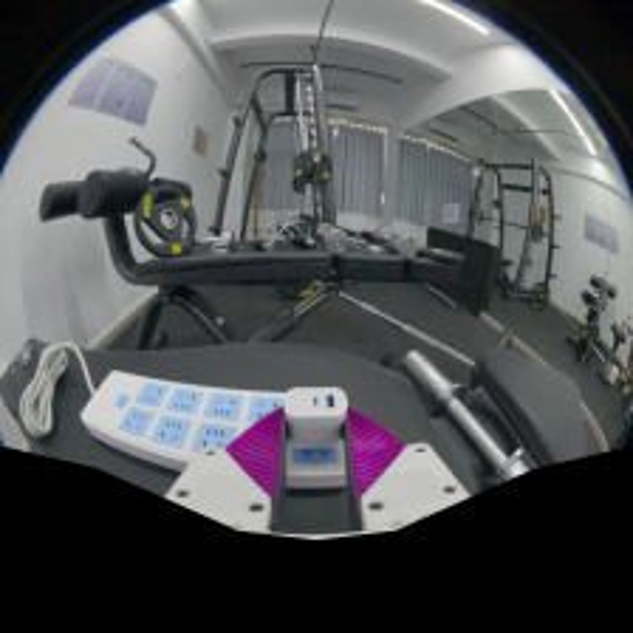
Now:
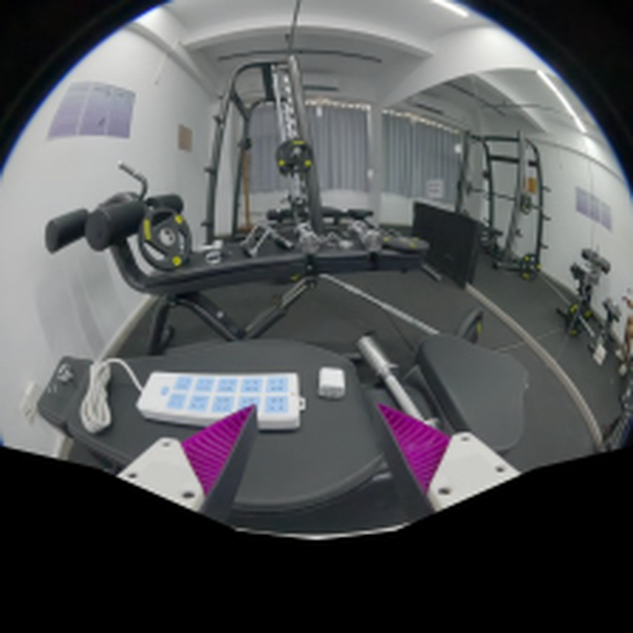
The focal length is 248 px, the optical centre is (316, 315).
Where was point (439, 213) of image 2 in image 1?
[454, 238]
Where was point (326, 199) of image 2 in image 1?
[338, 219]
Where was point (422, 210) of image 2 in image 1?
[436, 236]
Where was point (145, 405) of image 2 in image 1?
[90, 417]
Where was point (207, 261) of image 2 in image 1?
[213, 250]
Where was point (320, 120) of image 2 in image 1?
[337, 140]
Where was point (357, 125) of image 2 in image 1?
[373, 149]
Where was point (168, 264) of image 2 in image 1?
[166, 249]
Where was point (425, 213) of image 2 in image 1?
[439, 238]
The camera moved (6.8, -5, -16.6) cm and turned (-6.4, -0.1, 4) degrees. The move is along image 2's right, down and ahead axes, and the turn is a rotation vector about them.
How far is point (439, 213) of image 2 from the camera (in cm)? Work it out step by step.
In image 1: (454, 238)
Lens distortion: too large to triangulate
Depth by eye ~ 235.0 cm
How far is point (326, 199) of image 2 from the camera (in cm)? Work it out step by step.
In image 1: (338, 219)
Lens distortion: too large to triangulate
Depth by eye ~ 443.2 cm
